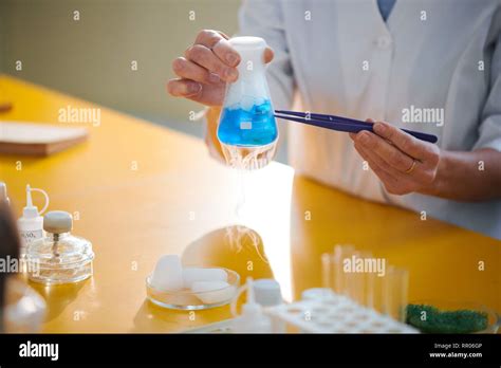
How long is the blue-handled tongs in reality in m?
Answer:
0.166 m.
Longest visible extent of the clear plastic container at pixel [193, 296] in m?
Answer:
0.084 m.
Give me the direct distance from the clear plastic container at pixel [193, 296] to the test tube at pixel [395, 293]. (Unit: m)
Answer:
0.195 m.
